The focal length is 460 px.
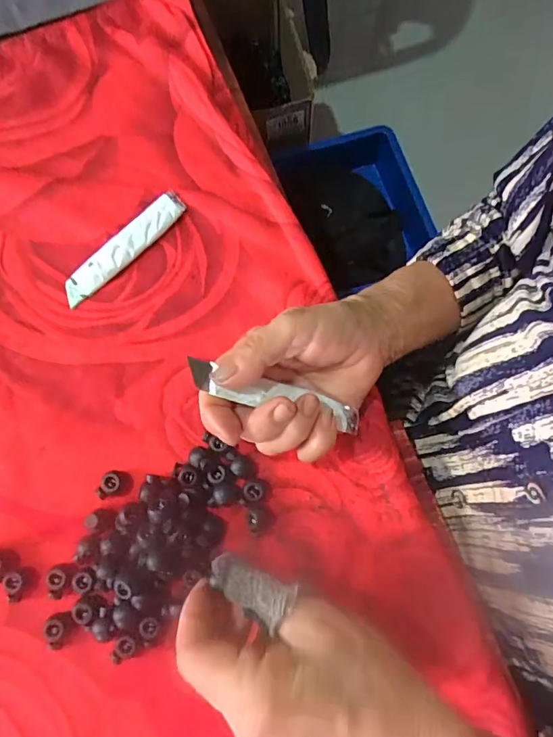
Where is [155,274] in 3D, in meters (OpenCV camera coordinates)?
(-0.089, -0.069, 0.334)

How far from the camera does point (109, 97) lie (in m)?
0.371

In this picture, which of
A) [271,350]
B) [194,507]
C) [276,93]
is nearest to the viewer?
[271,350]

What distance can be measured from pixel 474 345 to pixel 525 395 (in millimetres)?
62

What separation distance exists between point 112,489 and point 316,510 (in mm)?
131

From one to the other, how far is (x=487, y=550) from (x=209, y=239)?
0.285 m

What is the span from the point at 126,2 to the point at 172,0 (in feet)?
0.129

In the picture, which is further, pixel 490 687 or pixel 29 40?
pixel 29 40

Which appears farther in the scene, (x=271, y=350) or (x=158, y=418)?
(x=158, y=418)

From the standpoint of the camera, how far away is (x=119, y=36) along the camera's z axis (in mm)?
383

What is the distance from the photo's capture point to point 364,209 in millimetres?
661

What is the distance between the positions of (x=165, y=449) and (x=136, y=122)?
0.261 metres

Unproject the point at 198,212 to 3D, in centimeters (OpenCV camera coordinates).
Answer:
(-5.9, -11.8, 34.4)

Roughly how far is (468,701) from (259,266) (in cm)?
30.7

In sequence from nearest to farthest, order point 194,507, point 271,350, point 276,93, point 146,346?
1. point 271,350
2. point 194,507
3. point 146,346
4. point 276,93

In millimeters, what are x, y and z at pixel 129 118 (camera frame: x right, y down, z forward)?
(-118, -200, 365)

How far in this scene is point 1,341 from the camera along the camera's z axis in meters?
0.320

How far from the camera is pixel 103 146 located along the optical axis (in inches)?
14.10

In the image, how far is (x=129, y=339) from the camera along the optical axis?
0.323 metres

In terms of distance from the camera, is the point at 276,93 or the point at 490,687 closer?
the point at 490,687

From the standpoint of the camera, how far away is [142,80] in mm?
375

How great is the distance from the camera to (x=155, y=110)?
1.207ft

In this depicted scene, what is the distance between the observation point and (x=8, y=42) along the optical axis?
37.6 centimetres
